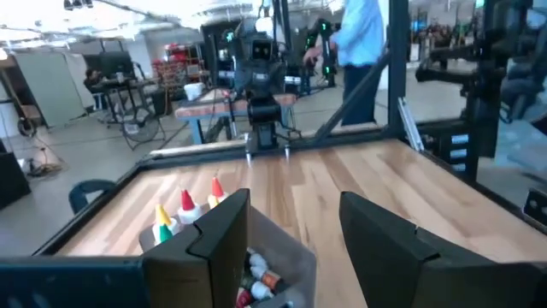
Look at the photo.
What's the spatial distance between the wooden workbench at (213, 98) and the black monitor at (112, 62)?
~133.9 inches
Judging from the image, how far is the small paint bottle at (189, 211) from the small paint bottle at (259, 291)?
~4.9 inches
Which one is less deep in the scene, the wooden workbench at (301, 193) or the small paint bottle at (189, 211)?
the small paint bottle
